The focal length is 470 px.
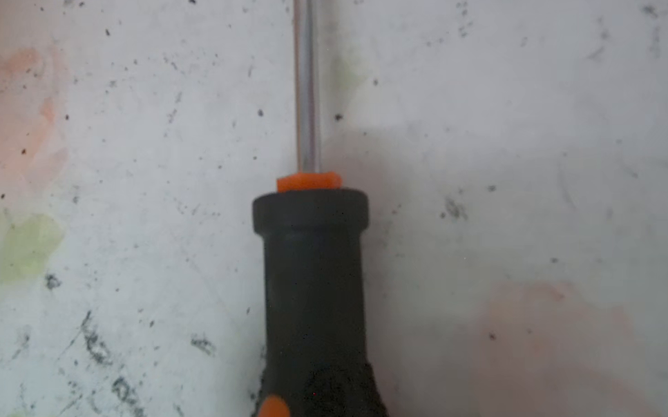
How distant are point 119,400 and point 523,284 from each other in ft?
0.334

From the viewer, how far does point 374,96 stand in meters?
0.106

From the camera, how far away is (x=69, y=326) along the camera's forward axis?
12.4 cm

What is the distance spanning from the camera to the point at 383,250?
0.345 feet

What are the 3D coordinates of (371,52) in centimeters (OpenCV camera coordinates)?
(0.8, -3.4, 10.7)

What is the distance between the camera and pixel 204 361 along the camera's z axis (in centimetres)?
11.4

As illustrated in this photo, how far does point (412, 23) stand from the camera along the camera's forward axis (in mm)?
105

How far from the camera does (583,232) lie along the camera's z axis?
0.096 metres

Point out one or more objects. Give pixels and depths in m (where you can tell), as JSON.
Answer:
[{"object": "screwdriver", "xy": [314, 323]}, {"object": "table", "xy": [584, 109], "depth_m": 0.097}]

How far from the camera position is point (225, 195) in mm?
114

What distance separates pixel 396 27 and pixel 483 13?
0.019 m

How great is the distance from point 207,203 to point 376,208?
0.138 feet

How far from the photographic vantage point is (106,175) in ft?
0.401

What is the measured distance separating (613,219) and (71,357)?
0.438ft

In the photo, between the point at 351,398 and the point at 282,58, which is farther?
the point at 282,58

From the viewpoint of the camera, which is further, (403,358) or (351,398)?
(403,358)

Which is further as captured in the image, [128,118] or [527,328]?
[128,118]

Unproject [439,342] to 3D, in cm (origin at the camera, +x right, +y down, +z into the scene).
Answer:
(2.2, 2.6, 10.2)
